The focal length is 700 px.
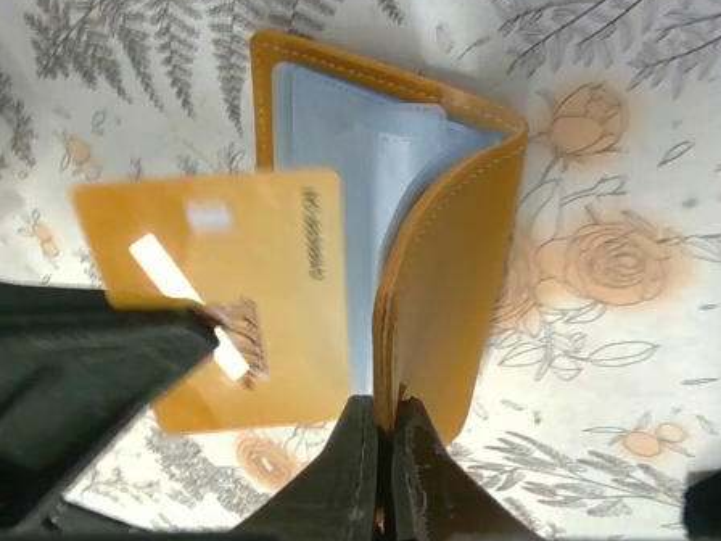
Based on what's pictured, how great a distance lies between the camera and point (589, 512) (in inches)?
9.52

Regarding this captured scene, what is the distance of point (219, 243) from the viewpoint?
0.501 ft

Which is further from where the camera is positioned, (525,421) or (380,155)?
(525,421)

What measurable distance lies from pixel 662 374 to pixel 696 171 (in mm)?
64

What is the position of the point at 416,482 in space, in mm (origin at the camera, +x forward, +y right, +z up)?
(90, 7, -28)

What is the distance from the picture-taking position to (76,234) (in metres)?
0.29

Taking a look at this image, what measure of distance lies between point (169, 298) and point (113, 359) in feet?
0.07

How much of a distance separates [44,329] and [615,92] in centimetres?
13.9

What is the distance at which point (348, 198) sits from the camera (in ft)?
0.62

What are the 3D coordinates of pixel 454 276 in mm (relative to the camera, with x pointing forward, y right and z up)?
(168, 23, -2)

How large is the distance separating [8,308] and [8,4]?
0.411ft

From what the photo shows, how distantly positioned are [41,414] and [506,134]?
133 mm

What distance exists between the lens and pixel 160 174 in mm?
248

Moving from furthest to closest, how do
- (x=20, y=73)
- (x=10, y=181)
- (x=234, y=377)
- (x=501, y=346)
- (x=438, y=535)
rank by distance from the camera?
(x=10, y=181) > (x=20, y=73) > (x=501, y=346) > (x=234, y=377) > (x=438, y=535)

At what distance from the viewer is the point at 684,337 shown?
0.605ft

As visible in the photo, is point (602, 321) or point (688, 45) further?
point (602, 321)

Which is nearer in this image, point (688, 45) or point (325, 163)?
point (688, 45)

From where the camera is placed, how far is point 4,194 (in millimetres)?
298

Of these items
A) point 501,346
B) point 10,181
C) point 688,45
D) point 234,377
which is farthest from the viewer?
point 10,181

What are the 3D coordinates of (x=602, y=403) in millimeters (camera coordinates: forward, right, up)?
(211, 76, -41)

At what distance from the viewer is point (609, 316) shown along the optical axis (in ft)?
0.63

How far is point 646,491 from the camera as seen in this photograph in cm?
22.3

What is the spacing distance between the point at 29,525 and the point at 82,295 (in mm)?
63
